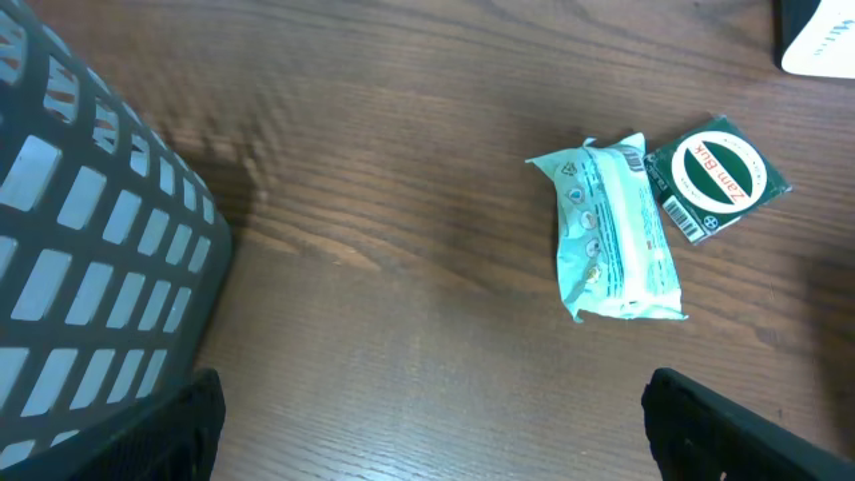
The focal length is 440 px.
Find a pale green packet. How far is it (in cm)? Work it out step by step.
Location: (619, 282)
Edges: (584, 143), (626, 318)
Size in the image = sqrt((626 - 584)**2 + (318 - 143)**2) = 180 px
Physical size ~ 11.1 cm
Depth = focal length * physical size / size in the image = 440 * 11.1 / 180 = 27.1 cm
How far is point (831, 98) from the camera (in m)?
0.305
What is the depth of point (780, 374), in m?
0.258
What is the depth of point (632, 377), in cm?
26.6
